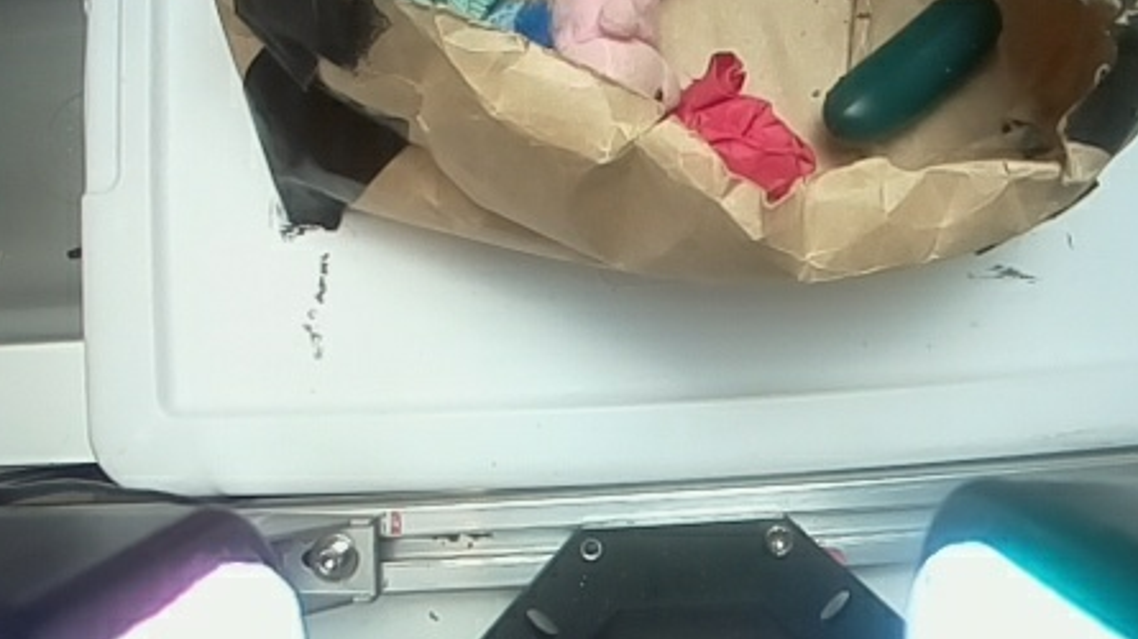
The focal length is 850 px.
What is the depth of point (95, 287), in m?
0.291
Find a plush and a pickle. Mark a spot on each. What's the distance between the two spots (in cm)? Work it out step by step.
Plush: at (620, 3), depth ≈ 26.0 cm
Pickle: at (914, 65), depth ≈ 27.4 cm
Difference in the image plane ≈ 9.8 cm
Depth difference = 27.4 - 26.0 = 1.4 cm
Total distance = sqrt(difference in the image plane^2 + depth difference^2) = sqrt(9.8^2 + 1.4^2) = 9.9 cm
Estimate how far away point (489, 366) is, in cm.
29.2
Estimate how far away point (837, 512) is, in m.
0.290
